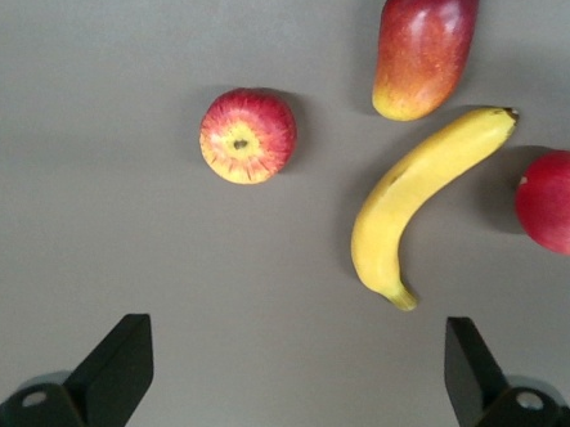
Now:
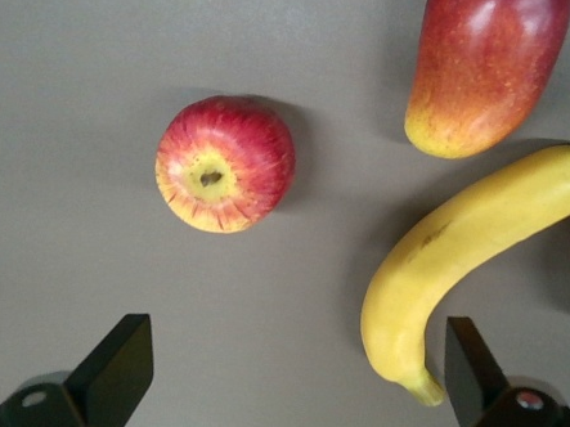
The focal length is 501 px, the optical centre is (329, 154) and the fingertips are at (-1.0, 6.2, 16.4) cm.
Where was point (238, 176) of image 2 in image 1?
[260, 140]
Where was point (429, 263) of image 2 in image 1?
[396, 196]
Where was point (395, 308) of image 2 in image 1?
[375, 232]
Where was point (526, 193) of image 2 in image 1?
[459, 141]
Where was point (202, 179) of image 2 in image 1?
[235, 145]
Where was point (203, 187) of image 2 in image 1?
[236, 150]
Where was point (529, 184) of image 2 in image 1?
[460, 134]
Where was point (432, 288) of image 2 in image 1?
[401, 214]
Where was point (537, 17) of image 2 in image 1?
[452, 20]
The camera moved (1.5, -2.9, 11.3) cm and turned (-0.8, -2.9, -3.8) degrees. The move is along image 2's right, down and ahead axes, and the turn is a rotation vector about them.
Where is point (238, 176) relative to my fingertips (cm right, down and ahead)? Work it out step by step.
Match in image 1: (260, 140)
Lens distortion: small
With the camera's turn undone = (260, 140) rotated by (0.8, 2.9, 3.8) degrees = (287, 129)
Parallax in x = 287 - 238 = 49 px
Pixels from centre = 287 - 329 = -42 px
Depth = (focal length * move right - pixels from centre * move ahead) / parallax = (501 * 1.5 - (-42) * 11.3) / 49 = (751.5 - (-474.6)) / 49 = 1226.1 / 49 = 25.0 cm
Right of the camera = (x - centre x) * depth / focal length = (238 - 329) * 25.0 / 501 = -4.5 cm
Down from the camera = (y - centre y) * depth / focal length = (176 - 154) * 25.0 / 501 = 1.1 cm
From the fingertips = (right, down, depth) - fingertips = (-4.5, 1.1, 25.0) - (-1.0, 6.2, 16.4) = (-3.5, -5.1, 8.6) cm
Would closing now pinch that exact spot? no
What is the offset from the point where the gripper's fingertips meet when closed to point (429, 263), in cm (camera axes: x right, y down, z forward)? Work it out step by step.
Match in image 1: (396, 196)
Lens distortion: small
With the camera's turn undone = (396, 196) rotated by (0.8, 2.9, 3.8) degrees = (419, 194)
Parallax in y = 194 - 263 = -69 px
Pixels from centre = 194 - 154 = 40 px
Depth = (focal length * move down - pixels from centre * move ahead) / parallax = (501 * (-2.9) - 40 * 11.3) / (-69) = (-1452.9 - 452) / (-69) = -1904.9 / (-69) = 27.6 cm
Right of the camera = (x - centre x) * depth / focal length = (429 - 329) * 27.6 / 501 = 5.5 cm
Down from the camera = (y - centre y) * depth / focal length = (263 - 154) * 27.6 / 501 = 6.0 cm
From the fingertips = (right, down, depth) - fingertips = (5.5, 6.0, 27.6) - (-1.0, 6.2, 16.4) = (6.5, -0.2, 11.2) cm
Would closing now pinch that exact spot? no
